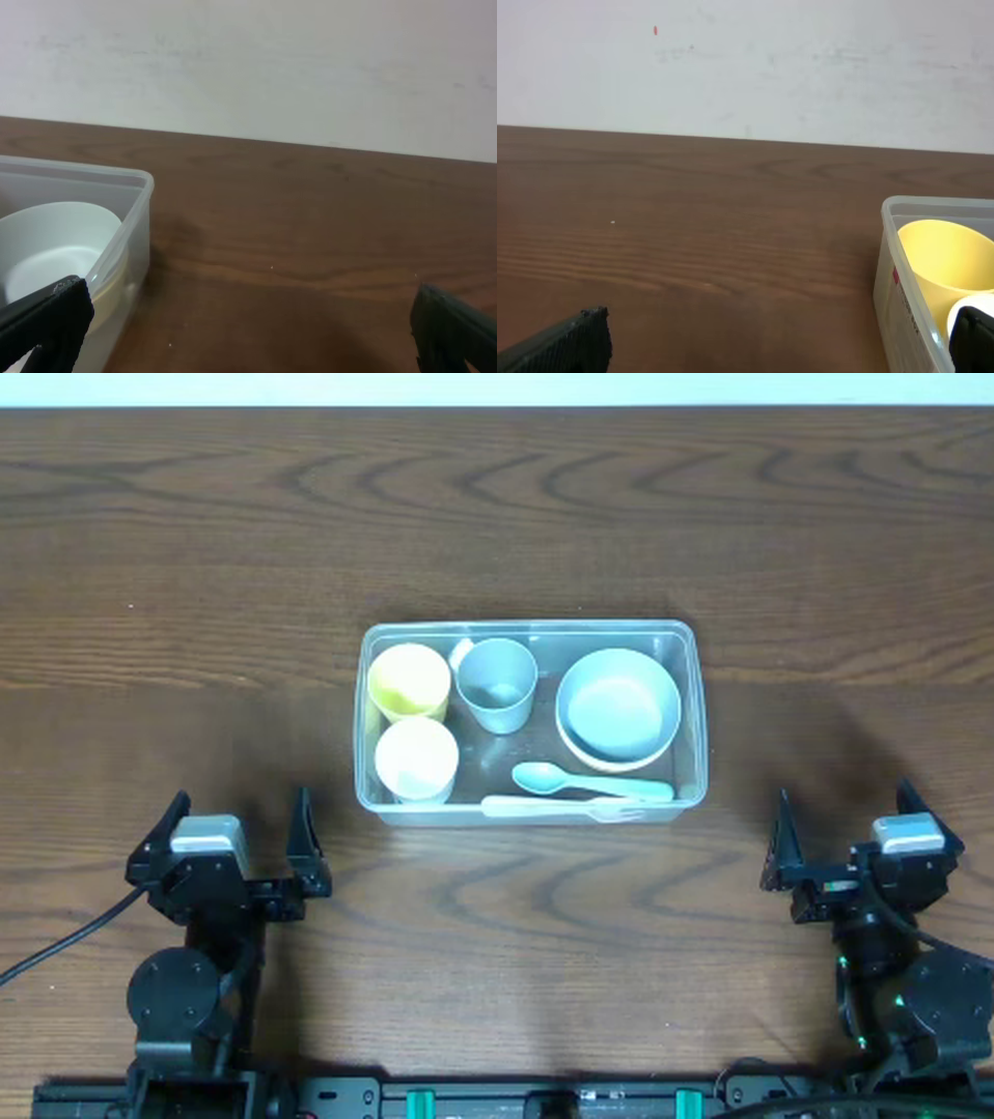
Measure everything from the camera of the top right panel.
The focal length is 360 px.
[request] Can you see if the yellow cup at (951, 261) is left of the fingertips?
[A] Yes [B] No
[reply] B
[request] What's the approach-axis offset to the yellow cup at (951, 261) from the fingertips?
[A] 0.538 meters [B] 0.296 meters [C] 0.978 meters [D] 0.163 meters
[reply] D
